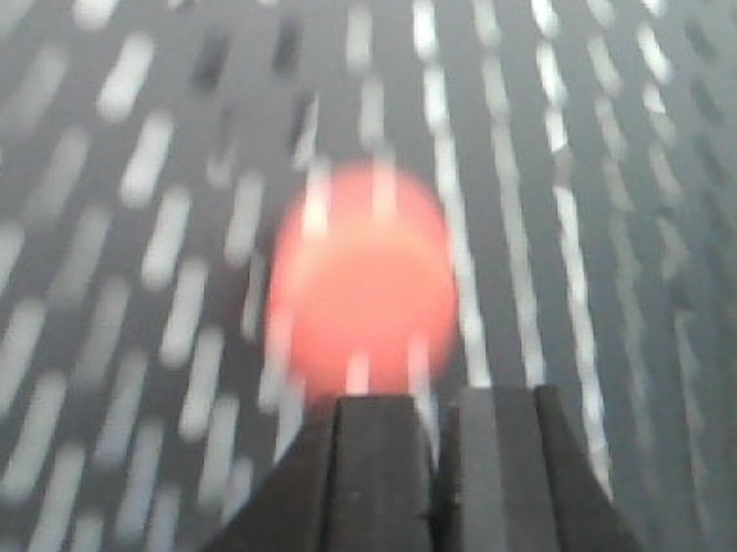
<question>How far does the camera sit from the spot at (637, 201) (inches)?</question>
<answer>9.7 inches</answer>
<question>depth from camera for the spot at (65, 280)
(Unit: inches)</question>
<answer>7.6 inches</answer>
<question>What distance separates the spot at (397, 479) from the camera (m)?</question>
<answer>0.098 meters</answer>
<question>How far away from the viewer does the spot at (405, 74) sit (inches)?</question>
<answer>8.3 inches</answer>
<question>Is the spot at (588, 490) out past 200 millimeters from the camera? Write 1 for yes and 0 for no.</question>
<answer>0</answer>
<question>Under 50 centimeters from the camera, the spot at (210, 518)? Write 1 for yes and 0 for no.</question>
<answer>1</answer>
